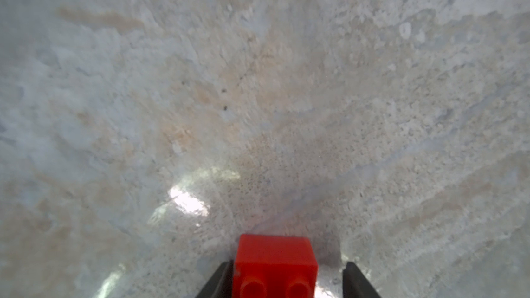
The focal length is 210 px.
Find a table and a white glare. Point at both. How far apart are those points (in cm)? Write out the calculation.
Table: pixel (318, 88), depth ≈ 9.1 cm
White glare: pixel (186, 201), depth ≈ 9.1 cm
Difference in the image plane ≈ 7.2 cm
Depth difference = 9.1 − 9.1 = 0.0 cm
Total distance = √(difference in the image plane² + depth difference²) = √(7.2² + 0.0²) = 7.2 cm
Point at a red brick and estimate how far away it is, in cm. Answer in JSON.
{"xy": [273, 281], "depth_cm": 7.5}
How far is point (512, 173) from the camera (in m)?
0.106
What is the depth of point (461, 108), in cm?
9.9
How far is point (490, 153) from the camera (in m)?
0.103
